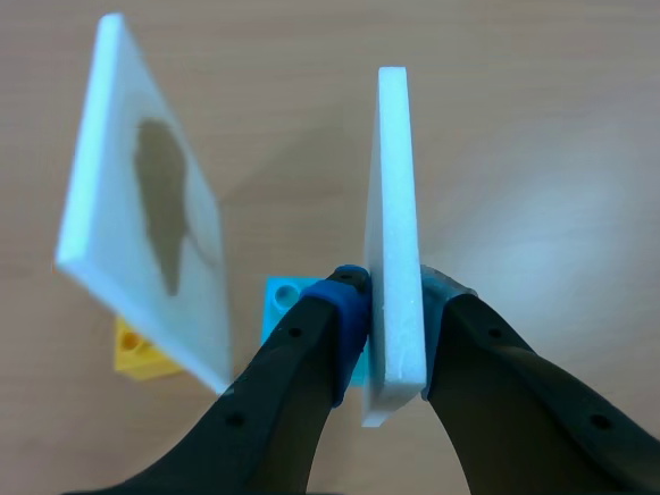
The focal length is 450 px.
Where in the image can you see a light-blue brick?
(283, 302)

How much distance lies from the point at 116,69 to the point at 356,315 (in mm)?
93

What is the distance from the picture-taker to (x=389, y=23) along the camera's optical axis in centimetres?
27.7

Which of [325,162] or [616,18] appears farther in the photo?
[616,18]

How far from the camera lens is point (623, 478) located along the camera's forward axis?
0.063 metres

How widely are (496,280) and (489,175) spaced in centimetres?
5.7

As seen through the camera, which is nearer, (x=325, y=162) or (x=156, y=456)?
(x=156, y=456)

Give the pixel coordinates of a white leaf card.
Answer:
(391, 210)

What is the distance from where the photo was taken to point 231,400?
8.6 centimetres

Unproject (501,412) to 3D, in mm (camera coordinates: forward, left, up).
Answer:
(95, -38, -36)

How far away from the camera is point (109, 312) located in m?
0.196

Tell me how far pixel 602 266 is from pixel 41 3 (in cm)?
36.4

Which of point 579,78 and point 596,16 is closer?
point 579,78

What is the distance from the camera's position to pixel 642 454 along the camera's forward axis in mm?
68

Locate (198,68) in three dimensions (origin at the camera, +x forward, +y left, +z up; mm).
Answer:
(263, 76, 103)

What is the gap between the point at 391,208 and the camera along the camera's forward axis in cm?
10.8

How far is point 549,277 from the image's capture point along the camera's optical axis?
19.1cm

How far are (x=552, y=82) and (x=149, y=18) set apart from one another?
9.70 inches

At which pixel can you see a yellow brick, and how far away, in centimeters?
(142,353), 16.8 centimeters

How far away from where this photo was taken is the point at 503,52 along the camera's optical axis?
26.1 centimetres
